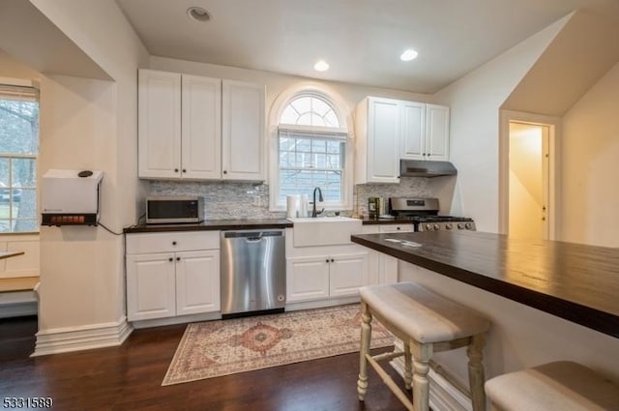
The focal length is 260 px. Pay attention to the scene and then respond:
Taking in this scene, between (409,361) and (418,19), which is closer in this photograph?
(409,361)

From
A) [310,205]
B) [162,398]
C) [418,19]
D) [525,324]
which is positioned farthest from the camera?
[310,205]

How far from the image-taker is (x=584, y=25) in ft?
7.88

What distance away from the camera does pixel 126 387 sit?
1.67 metres

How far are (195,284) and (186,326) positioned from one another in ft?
1.32

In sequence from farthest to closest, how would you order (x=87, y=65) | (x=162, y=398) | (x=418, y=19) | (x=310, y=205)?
1. (x=310, y=205)
2. (x=418, y=19)
3. (x=87, y=65)
4. (x=162, y=398)

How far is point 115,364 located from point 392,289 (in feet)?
6.67

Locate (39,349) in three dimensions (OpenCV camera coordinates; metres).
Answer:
(-2.07, 1.10, 2.01)

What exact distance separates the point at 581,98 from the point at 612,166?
90 cm

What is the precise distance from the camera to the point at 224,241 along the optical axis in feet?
8.35

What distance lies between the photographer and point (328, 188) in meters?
3.55

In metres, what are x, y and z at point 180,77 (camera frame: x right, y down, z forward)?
(-1.31, -1.30, 2.68)

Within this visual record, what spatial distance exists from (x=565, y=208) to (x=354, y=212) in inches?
100

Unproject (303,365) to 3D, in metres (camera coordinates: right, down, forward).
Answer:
(-0.05, 1.16, 1.91)

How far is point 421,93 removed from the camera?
3.89 metres

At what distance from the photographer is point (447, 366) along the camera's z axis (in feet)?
4.92

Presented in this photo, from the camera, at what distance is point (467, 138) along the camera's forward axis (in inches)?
132

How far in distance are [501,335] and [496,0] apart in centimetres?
250

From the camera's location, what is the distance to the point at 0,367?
1.82m

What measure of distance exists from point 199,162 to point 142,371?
185 centimetres

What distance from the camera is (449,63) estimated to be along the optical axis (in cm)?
307

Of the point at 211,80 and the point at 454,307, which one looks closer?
the point at 454,307

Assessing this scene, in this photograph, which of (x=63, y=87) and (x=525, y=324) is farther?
(x=63, y=87)
